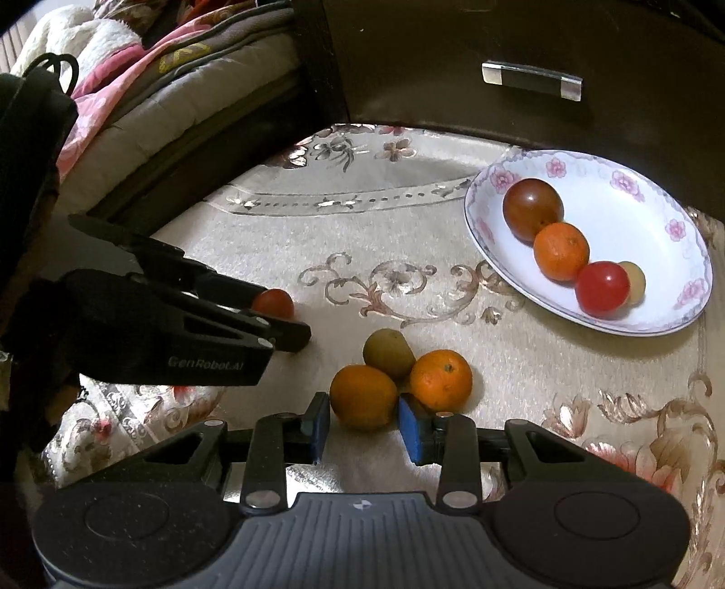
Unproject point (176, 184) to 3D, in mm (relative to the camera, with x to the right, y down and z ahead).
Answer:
(-194, -139, 286)

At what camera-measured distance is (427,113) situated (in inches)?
11.92

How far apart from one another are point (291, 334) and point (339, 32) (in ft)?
1.09

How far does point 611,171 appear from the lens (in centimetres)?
19.7

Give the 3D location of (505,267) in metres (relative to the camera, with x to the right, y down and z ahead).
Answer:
(0.076, -0.028, 0.170)

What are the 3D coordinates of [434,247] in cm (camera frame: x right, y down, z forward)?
(4.8, -4.9, 22.5)

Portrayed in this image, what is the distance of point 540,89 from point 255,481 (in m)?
0.31

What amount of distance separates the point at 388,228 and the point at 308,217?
73 millimetres

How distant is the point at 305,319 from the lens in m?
0.21

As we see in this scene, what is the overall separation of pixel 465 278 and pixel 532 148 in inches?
7.03

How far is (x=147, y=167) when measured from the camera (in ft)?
0.85

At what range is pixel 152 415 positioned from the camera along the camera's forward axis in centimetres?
18.6

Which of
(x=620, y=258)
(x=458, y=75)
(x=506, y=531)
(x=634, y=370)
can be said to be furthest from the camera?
(x=458, y=75)

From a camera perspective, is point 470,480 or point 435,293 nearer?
point 470,480

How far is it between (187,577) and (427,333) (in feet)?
0.55

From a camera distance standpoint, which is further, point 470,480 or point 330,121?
point 330,121

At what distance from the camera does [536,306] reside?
7.09 inches

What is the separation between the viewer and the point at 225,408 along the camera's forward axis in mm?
182

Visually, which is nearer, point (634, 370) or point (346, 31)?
point (634, 370)

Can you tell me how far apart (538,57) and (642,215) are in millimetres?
156

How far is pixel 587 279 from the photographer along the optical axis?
0.478 feet

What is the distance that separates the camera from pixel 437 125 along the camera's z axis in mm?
308

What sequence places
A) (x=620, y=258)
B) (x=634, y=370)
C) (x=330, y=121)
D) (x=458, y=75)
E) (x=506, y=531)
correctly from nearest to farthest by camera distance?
(x=506, y=531) → (x=634, y=370) → (x=620, y=258) → (x=458, y=75) → (x=330, y=121)
